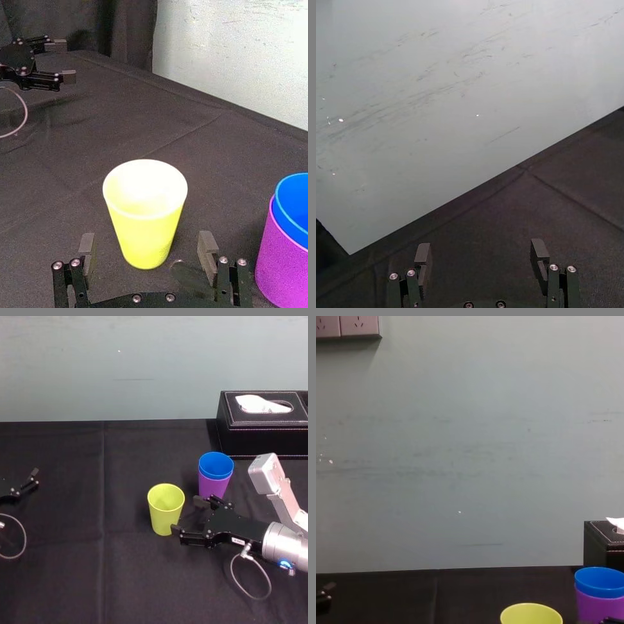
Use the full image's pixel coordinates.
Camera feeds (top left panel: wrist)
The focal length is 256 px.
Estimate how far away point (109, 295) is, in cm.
20.9
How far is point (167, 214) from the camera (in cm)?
16.9
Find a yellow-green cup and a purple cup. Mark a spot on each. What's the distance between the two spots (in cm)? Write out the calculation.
Yellow-green cup: pixel (145, 210), depth: about 23.6 cm
Purple cup: pixel (288, 273), depth: about 16.6 cm
Offset across the image: about 9.5 cm
Depth offset = 23.6 - 16.6 = 7.0 cm
Distance = sqrt(offset across the image^2 + depth offset^2) = sqrt(9.5^2 + 7.0^2) = 11.8 cm
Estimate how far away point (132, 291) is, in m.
0.212
